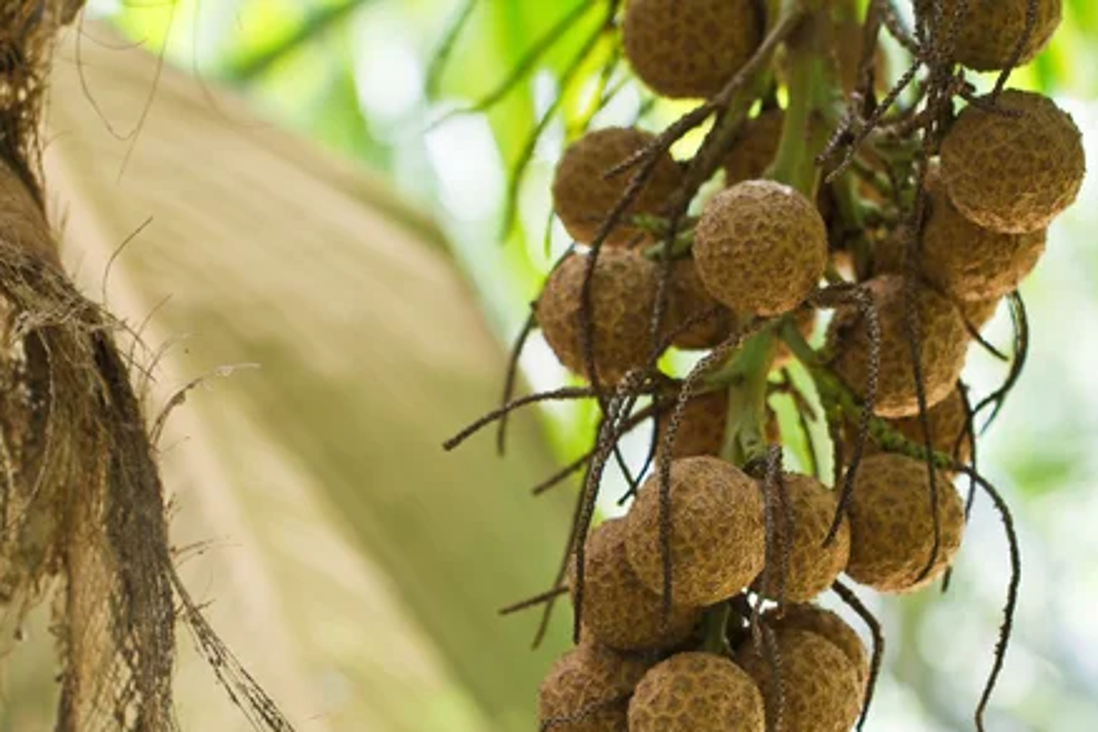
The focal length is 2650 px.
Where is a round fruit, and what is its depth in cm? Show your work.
Location: (1014, 161)
Opposite edges: (948, 194), (1079, 131)
Span in pixels = sqrt((1079 - 948)^2 + (194 - 131)^2) = 145 px
Real span: about 6.9 cm
Distance from the camera = focal length * real span / span in pixels = 2650 * 6.9 / 145 = 126.1 cm
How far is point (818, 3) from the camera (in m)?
1.424
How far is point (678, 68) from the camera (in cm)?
146.7
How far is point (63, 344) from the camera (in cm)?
143.9
